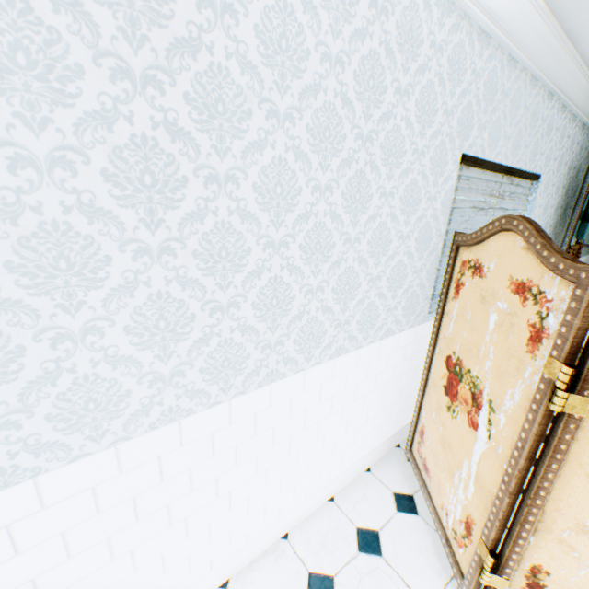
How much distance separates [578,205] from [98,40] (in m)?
4.80

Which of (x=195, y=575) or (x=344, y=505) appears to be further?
(x=344, y=505)

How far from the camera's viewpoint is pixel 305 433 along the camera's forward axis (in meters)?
1.72

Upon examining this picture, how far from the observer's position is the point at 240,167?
3.35ft

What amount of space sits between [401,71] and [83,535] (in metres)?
2.29

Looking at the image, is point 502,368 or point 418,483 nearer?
point 502,368

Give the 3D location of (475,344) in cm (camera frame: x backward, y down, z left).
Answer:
(-165, 28, -101)

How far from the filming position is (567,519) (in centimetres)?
123

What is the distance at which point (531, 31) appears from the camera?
1.85m

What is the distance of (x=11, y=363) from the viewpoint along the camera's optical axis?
787mm

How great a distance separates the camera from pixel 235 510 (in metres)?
1.53

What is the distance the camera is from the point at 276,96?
1.03m

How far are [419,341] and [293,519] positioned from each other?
1.52 metres

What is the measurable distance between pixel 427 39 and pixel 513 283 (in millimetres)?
1232

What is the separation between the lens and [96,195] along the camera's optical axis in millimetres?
795

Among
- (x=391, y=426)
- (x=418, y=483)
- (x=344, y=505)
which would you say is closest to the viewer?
(x=344, y=505)

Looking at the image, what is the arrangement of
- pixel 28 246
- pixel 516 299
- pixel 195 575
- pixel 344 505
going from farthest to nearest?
pixel 344 505 → pixel 195 575 → pixel 516 299 → pixel 28 246

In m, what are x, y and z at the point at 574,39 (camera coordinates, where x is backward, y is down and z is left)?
(-2.11, -1.83, -2.01)

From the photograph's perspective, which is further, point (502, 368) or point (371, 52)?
point (502, 368)

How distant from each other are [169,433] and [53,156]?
99cm

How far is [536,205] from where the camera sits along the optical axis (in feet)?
10.2

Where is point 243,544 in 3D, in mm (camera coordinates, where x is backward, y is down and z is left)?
(-1652, 1402, 287)

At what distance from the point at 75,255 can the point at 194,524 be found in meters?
1.32
